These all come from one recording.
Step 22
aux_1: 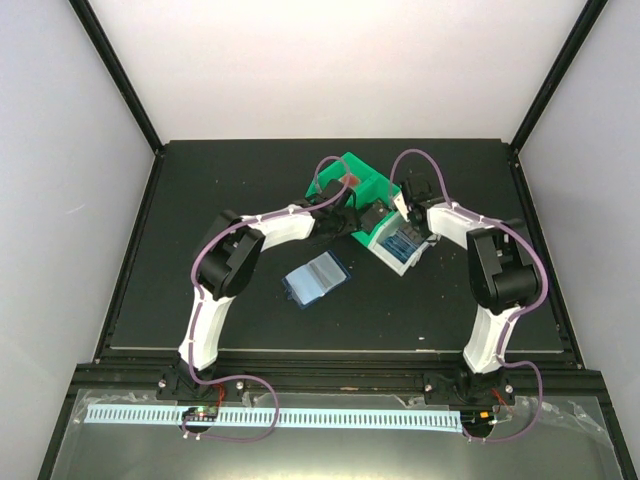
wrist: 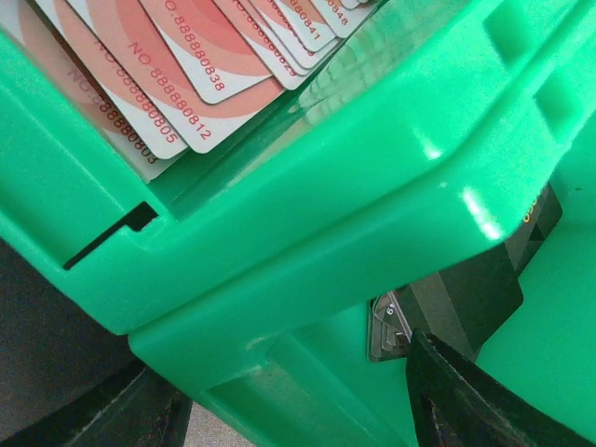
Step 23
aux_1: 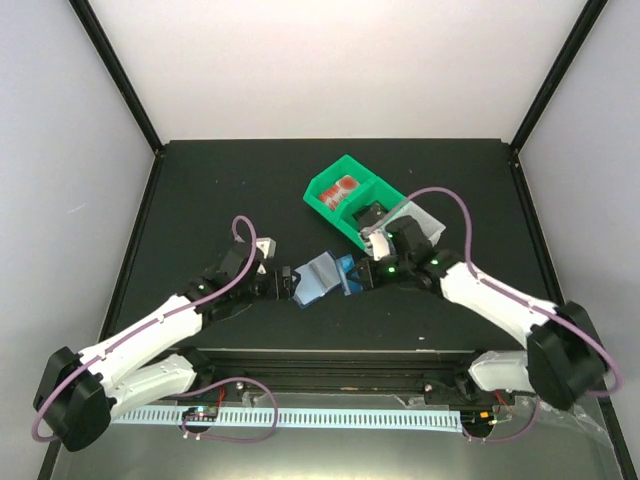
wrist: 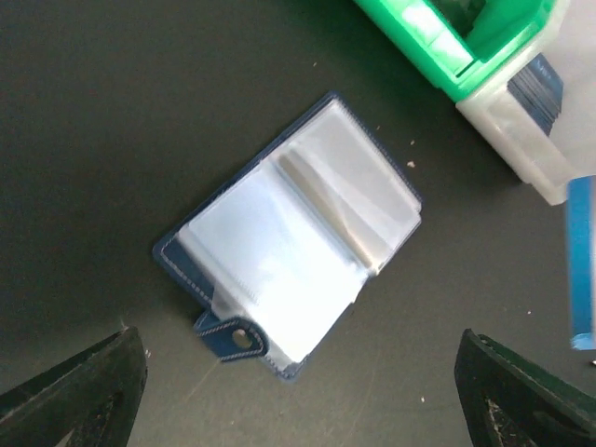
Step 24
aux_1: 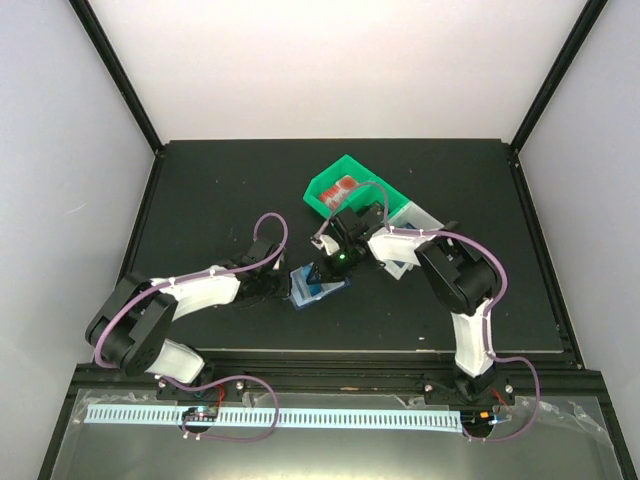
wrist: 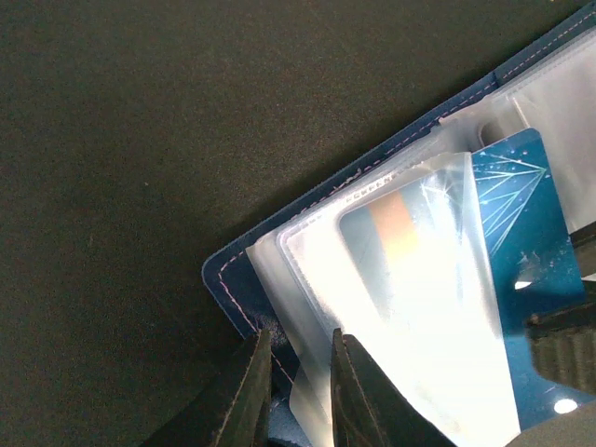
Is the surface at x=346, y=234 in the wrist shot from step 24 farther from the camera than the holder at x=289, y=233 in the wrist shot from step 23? No
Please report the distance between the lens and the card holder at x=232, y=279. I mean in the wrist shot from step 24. 3.7 inches
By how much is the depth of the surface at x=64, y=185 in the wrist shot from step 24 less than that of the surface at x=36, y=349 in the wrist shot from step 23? 3.0 inches
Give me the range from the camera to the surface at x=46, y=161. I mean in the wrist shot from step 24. 3.1 inches
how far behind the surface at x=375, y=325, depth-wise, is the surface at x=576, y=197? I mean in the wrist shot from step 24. 0.9 inches
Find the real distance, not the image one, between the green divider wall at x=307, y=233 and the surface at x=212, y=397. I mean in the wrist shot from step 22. 1.8 inches
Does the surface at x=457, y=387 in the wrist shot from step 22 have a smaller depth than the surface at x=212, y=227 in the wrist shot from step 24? Yes
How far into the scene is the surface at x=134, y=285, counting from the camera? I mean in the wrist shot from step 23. 7.0 inches
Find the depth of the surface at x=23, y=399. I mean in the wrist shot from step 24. 3.2 inches
